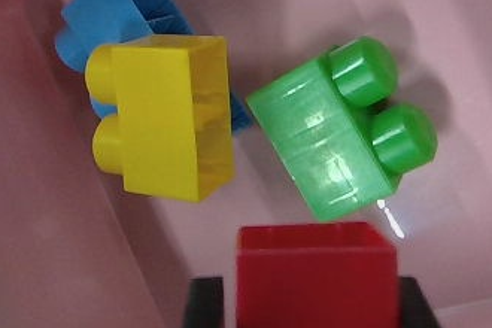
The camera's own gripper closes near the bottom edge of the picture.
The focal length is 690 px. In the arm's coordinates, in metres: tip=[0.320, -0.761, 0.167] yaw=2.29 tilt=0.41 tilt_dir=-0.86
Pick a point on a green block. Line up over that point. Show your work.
Green block: pixel (348, 146)
Spot straight below the gripper: (301, 318)
Offset right in the image ≈ -0.025 m (as if seen from straight overhead; perspective puts the point's pixel right of the landing spot)
Offset up in the image ≈ 0.011 m
Image right, in the arm's axes = (cos(yaw), sin(yaw)) = (cos(2.29), sin(2.29)) = (-0.659, 0.752)
Image up, in the arm's axes = (-sin(yaw), cos(yaw)) = (-0.752, -0.659)
Move = offset right × image right + offset up × image up = -0.025 × (-0.659, 0.752) + 0.011 × (-0.752, -0.659) = (0.008, -0.026) m
New position = tip + move = (0.320, -0.761) + (0.008, -0.026) = (0.328, -0.787) m
Distance to move = √(0.008² + (-0.026)²) = 0.027 m
Lined up to begin with (within 0.02 m)? 0.027 ≥ 0.02, so no
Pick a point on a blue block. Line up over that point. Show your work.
Blue block: pixel (125, 5)
Spot straight below the gripper: (301, 318)
Offset right in the image ≈ -0.128 m
Offset up in the image ≈ 0.071 m
Image right, in the arm's axes = (cos(yaw), sin(yaw)) = (cos(2.29), sin(2.29)) = (-0.659, 0.752)
Image up, in the arm's axes = (-sin(yaw), cos(yaw)) = (-0.752, -0.659)
Move = offset right × image right + offset up × image up = -0.128 × (-0.659, 0.752) + 0.071 × (-0.752, -0.659) = (0.031, -0.143) m
New position = tip + move = (0.320, -0.761) + (0.031, -0.143) = (0.351, -0.904) m
Distance to move = √(0.031² + (-0.143)²) = 0.146 m
Lined up to begin with (within 0.02 m)? 0.146 ≥ 0.02, so no
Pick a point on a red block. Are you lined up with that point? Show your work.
Red block: pixel (318, 298)
Spot straight below the gripper: (301, 318)
Offset right in the image ≈ 0.009 m
Offset up in the image ≈ 0.012 m
Image right, in the arm's axes = (cos(yaw), sin(yaw)) = (cos(2.29), sin(2.29)) = (-0.659, 0.752)
Image up, in the arm's axes = (-sin(yaw), cos(yaw)) = (-0.752, -0.659)
Move = offset right × image right + offset up × image up = 0.009 × (-0.659, 0.752) + 0.012 × (-0.752, -0.659) = (-0.015, -0.001) m
New position = tip + move = (0.320, -0.761) + (-0.015, -0.001) = (0.305, -0.762) m
Distance to move = √((-0.015)² + (-0.001)²) = 0.015 m
Lined up (within 0.02 m)? 0.015 < 0.02, so yes
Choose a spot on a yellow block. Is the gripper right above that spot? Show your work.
Yellow block: pixel (166, 142)
Spot straight below the gripper: (301, 318)
Offset right in the image ≈ -0.093 m
Offset up in the image ≈ 0.015 m
Image right, in the arm's axes = (cos(yaw), sin(yaw)) = (cos(2.29), sin(2.29)) = (-0.659, 0.752)
Image up, in the arm's axes = (-sin(yaw), cos(yaw)) = (-0.752, -0.659)
Move = offset right × image right + offset up × image up = -0.093 × (-0.659, 0.752) + 0.015 × (-0.752, -0.659) = (0.050, -0.080) m
New position = tip + move = (0.320, -0.761) + (0.050, -0.080) = (0.370, -0.841) m
Distance to move = √(0.050² + (-0.080)²) = 0.094 m
Lined up (within 0.02 m)? 0.094 ≥ 0.02, so no
